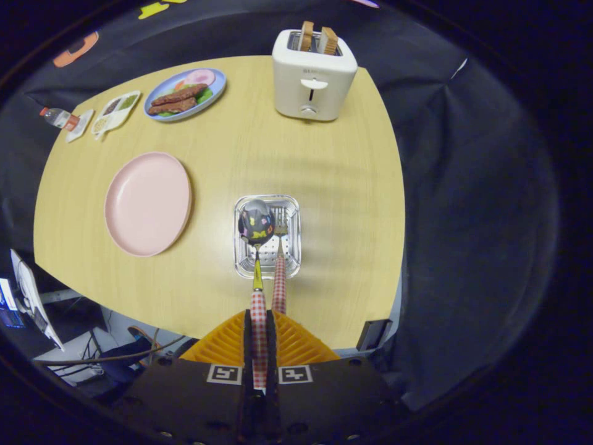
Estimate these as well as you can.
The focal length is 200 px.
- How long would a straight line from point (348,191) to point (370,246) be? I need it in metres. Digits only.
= 0.115
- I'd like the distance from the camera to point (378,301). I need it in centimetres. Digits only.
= 31.0
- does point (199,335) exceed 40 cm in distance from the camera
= no
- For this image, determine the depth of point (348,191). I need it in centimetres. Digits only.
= 33.5
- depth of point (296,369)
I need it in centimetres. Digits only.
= 6.0
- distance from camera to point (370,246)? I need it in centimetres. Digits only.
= 32.3
